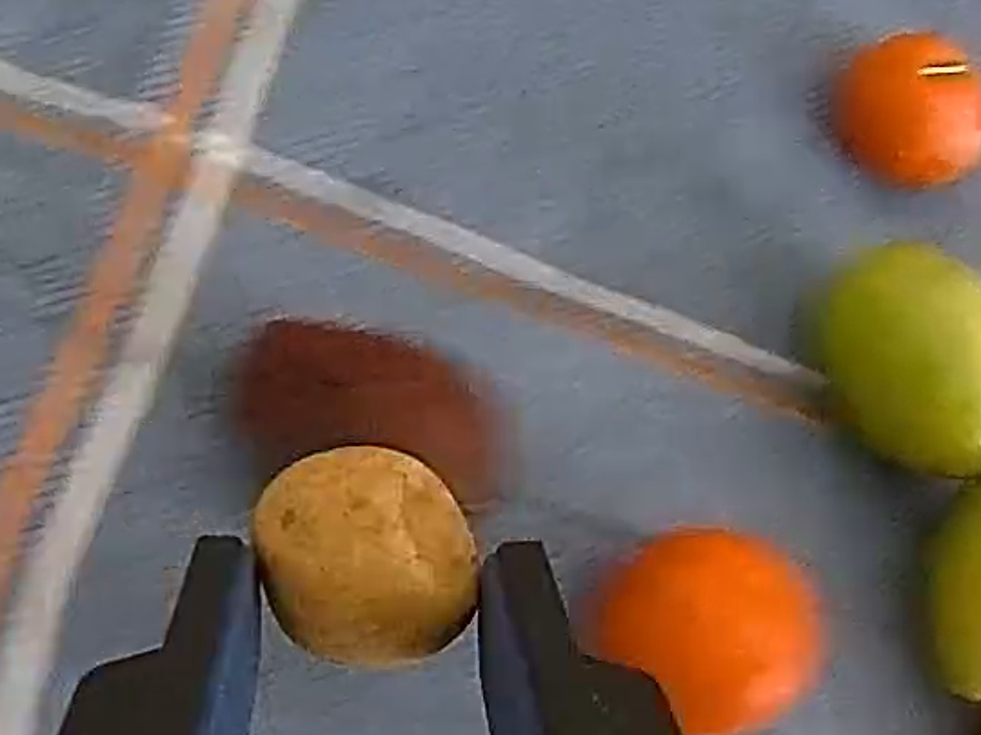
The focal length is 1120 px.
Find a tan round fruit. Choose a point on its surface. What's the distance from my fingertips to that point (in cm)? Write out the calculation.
Where the fingertips would meet: at (351, 565), depth ≈ 13.1 cm
Tan round fruit: at (360, 534), depth ≈ 12.2 cm
Forward = object depth - fingertip depth = 12.2 - 13.1 = -0.9 cm
Right of the fingertips ≈ 0.1 cm
Down from the fingertips ≈ -0.6 cm
Straight-line distance = √(forward² + right² + down²) = √((-0.9)² + 0.1² + (-0.6)²) = 1.1 cm
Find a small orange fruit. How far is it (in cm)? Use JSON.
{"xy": [714, 616], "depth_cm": 16.4}
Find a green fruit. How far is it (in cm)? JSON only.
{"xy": [916, 345], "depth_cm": 19.4}
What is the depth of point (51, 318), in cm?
18.3
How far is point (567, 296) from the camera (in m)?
0.209
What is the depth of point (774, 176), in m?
0.233
